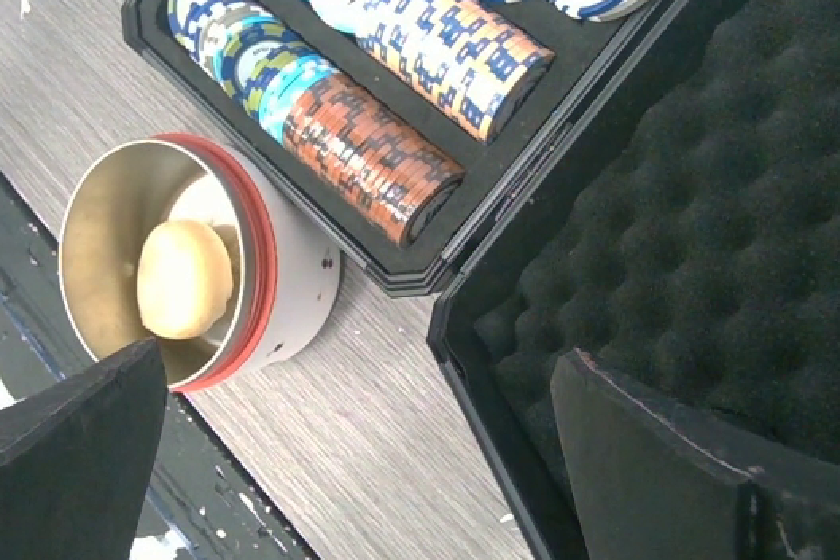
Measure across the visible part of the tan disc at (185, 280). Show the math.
True size: about 5.7 cm
Edges: (185, 220), (185, 339)
Size in pixels = 339 - 220 = 119 px
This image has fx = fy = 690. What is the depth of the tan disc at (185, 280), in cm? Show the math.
Distance from the camera = focal length * true size / size in pixels = 690 * 5.7 / 119 = 33.1 cm
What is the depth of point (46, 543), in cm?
9.5
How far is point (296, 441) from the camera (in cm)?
36.3
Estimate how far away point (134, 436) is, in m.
0.129
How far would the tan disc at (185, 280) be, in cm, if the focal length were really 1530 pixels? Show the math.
Distance from the camera = focal length * true size / size in pixels = 1530 * 5.7 / 119 = 73.3 cm
